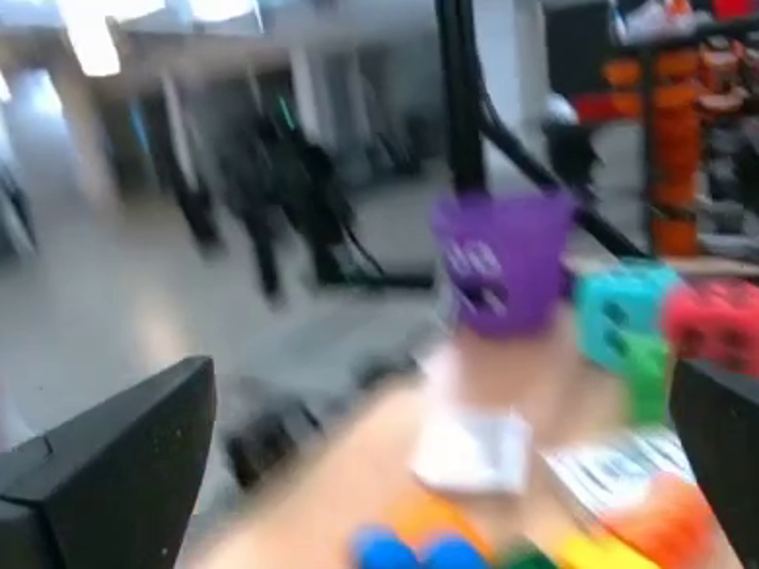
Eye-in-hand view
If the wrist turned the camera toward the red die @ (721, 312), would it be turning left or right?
right
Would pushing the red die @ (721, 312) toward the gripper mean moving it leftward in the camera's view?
yes
